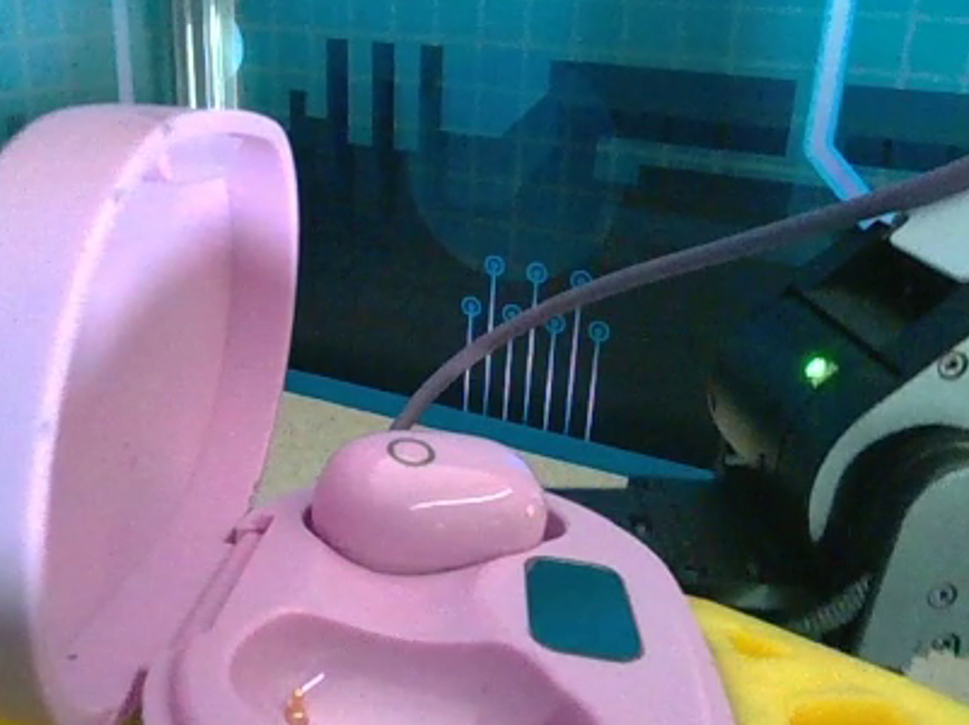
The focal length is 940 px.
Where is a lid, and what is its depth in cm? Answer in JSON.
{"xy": [97, 351], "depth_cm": 6.6}
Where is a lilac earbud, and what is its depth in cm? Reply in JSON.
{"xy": [409, 501], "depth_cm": 7.8}
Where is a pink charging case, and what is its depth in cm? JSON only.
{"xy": [511, 723], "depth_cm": 6.2}
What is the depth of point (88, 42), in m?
0.718
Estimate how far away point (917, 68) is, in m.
0.592
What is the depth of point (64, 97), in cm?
70.9
